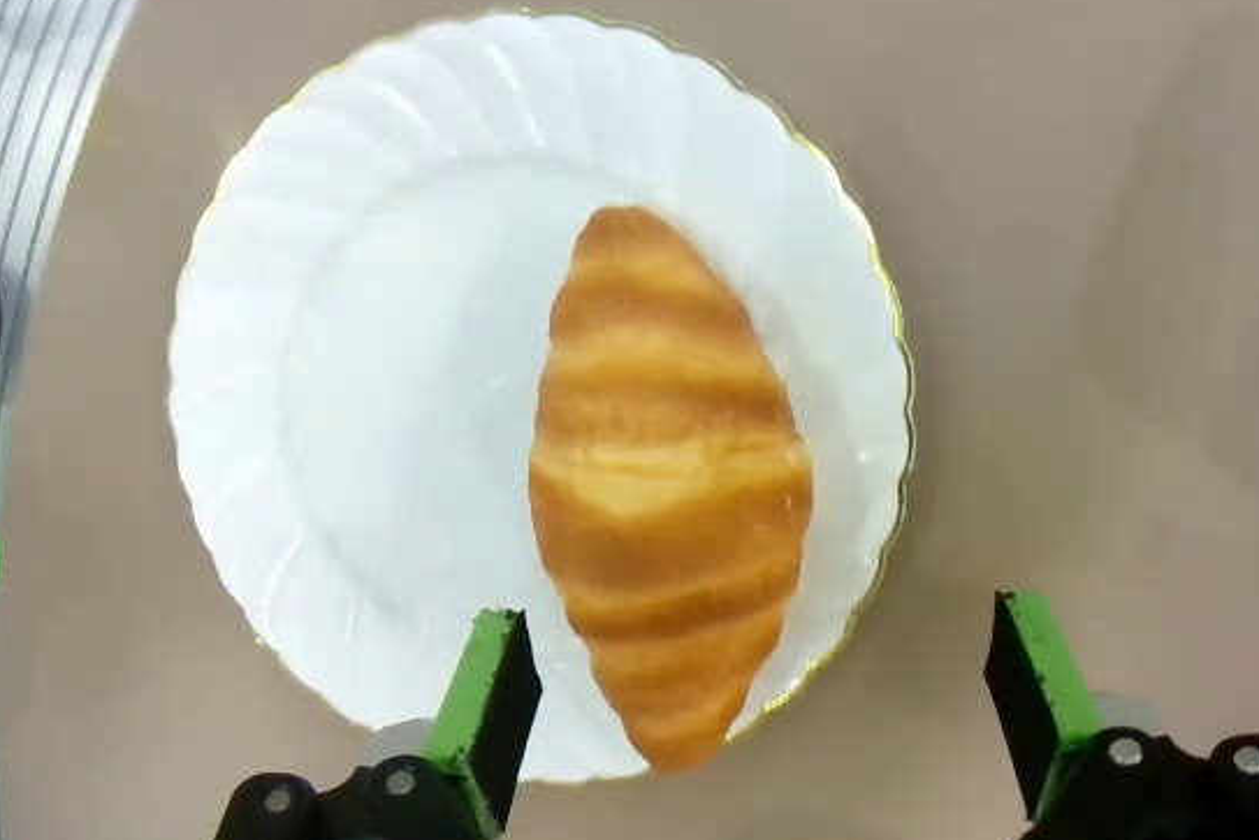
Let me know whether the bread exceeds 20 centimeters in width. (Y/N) N
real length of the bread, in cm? 13 centimeters
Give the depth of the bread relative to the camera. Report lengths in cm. 18 centimeters
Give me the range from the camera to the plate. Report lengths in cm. 23 centimeters
